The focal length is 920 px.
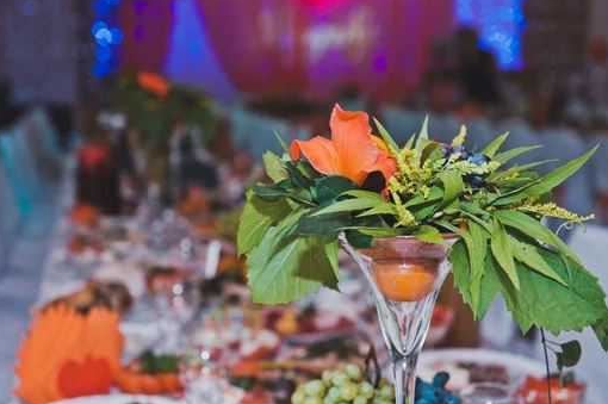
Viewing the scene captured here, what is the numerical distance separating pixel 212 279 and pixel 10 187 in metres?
3.00

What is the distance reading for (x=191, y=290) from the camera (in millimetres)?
1765

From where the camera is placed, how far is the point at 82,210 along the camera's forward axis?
3450 mm

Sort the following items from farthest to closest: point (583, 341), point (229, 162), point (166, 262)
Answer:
point (229, 162), point (166, 262), point (583, 341)

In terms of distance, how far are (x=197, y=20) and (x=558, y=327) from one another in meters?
11.7

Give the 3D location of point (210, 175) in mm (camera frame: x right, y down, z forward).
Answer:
(-404, -113, 3976)

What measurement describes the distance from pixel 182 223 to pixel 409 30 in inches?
401

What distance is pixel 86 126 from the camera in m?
7.83

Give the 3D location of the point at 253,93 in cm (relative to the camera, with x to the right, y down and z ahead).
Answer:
(-67, -144, 1224)

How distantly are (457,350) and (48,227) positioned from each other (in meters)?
3.52

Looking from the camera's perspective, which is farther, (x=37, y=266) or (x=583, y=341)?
(x=37, y=266)

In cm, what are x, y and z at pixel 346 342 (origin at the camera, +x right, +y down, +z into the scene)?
(8, 28, 180)

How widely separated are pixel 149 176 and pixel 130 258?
116 centimetres

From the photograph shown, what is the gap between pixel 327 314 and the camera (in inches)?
79.1

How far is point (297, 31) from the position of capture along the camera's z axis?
12649 millimetres

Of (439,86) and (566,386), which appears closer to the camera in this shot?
(566,386)

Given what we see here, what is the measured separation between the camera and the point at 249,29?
12487 millimetres

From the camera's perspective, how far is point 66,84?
36.8 ft

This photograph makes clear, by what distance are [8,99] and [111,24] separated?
1.73 meters

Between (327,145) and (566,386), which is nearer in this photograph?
(327,145)

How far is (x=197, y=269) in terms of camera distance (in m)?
2.36

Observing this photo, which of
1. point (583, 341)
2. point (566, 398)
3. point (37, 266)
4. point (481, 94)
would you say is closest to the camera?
point (566, 398)

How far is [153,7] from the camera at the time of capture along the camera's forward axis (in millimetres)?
11616
